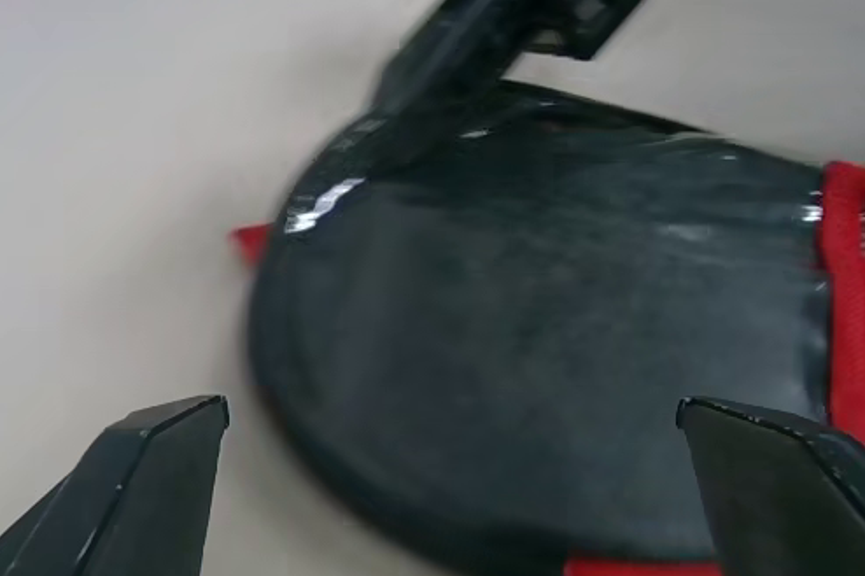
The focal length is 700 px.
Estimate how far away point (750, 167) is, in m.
0.204
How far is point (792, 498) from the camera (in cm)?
7.6
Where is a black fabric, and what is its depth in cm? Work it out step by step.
Location: (491, 312)
Opposite edges: (261, 266), (812, 416)
Size in the image = √((812 - 261)² + (416 - 266)²) = 571 px
True size ≈ 15.7 cm
Distance from the camera = focal length · true size / size in the image = 700 · 15.7 / 571 = 19.2 cm
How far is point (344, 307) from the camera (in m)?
0.202
